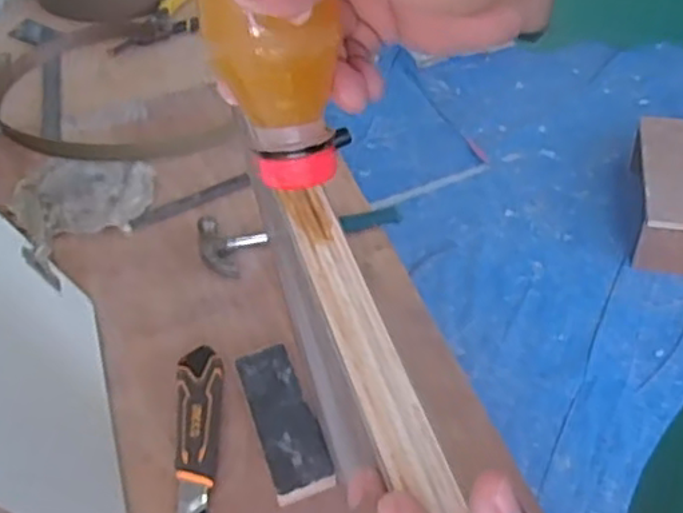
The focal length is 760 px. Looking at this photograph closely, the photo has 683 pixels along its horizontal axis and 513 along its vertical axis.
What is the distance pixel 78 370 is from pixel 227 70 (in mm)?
621

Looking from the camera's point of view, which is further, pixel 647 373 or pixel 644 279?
pixel 644 279

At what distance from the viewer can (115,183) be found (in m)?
1.07

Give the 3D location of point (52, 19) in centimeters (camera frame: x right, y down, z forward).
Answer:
(-50.2, -41.9, 142.1)

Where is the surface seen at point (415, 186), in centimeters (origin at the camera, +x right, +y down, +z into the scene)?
(19.4, -18.3, 198.5)

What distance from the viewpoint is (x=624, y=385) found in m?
1.50

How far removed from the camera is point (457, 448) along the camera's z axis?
2.459 feet

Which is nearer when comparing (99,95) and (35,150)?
(35,150)

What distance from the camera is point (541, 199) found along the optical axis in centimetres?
195.1

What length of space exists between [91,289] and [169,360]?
0.487 feet

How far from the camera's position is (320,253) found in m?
0.32

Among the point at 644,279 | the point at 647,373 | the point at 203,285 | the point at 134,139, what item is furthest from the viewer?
the point at 644,279

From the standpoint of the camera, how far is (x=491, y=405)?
152.8 centimetres

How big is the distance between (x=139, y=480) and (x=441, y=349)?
34.0cm

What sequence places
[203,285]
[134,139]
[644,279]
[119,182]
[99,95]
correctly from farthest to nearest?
1. [644,279]
2. [99,95]
3. [134,139]
4. [119,182]
5. [203,285]

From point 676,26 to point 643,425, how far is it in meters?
1.26

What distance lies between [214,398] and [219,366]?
0.04 metres

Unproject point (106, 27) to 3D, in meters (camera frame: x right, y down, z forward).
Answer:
(-0.398, -0.394, 1.371)

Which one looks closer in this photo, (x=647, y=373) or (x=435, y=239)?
(x=647, y=373)

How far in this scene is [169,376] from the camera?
2.816 feet

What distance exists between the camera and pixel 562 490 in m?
1.35

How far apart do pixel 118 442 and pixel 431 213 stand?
1221 millimetres

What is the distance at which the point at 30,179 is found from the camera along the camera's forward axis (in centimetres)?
108.5
